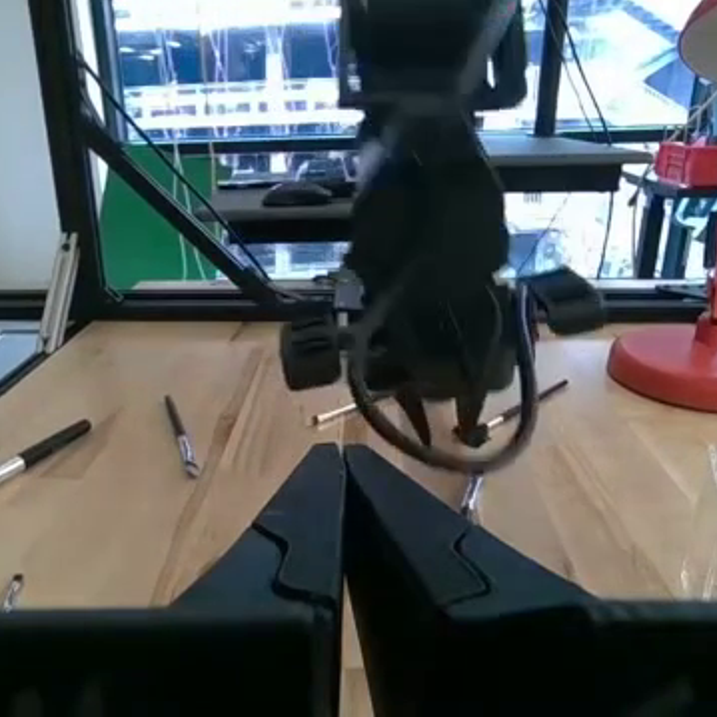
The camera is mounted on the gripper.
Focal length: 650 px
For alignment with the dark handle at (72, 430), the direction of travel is left.
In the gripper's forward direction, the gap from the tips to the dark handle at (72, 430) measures 358 millimetres.
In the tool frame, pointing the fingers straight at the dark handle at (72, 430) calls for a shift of 180 millimetres left and 176 millimetres down.
